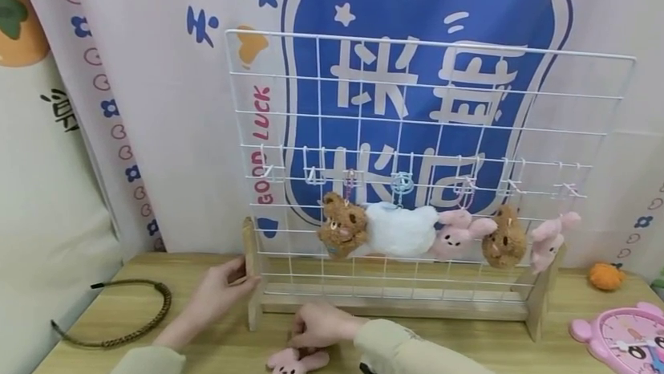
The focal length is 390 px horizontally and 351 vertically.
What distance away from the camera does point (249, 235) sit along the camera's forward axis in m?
0.562

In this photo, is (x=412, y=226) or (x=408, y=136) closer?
(x=412, y=226)

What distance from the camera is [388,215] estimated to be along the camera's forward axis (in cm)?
50.3

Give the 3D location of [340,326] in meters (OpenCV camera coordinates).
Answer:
(0.011, 0.193, 0.482)

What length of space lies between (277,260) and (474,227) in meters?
0.358

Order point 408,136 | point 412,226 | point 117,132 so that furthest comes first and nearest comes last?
point 117,132, point 408,136, point 412,226

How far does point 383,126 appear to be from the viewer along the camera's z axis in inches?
23.84

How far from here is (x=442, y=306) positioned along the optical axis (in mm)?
626

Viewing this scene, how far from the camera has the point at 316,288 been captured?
64.4 cm

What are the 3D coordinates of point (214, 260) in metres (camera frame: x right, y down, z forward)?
(-0.220, 0.154, 0.759)

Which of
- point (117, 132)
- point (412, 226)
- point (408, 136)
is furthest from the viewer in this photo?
point (117, 132)

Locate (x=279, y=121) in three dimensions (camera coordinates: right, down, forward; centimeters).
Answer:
(-7.8, -10.9, 59.5)

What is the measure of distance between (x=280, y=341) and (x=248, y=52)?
0.473 meters

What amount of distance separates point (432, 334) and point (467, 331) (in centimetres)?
5.9

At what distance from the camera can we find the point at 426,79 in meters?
0.533

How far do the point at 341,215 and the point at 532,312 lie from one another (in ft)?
1.230

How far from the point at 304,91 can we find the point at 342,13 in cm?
13.1

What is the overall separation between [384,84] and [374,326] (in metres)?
0.370

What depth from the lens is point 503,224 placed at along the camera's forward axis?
48.2 centimetres

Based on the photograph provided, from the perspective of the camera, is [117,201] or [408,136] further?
[117,201]

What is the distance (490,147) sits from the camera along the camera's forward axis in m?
0.611

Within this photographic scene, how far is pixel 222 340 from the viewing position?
607 mm
